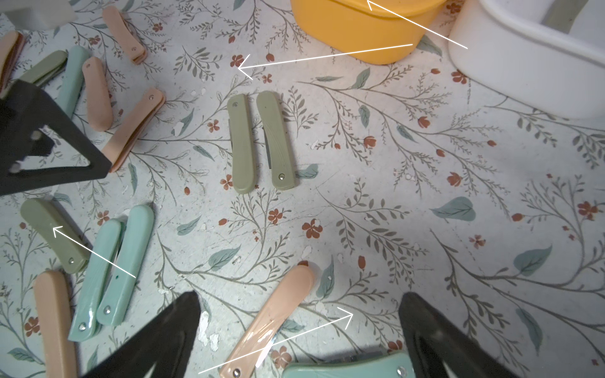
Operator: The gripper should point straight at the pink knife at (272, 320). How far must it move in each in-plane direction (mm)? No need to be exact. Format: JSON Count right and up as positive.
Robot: {"right_mm": -23, "up_mm": -78}
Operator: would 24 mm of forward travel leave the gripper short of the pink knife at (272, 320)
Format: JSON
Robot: {"value": true}
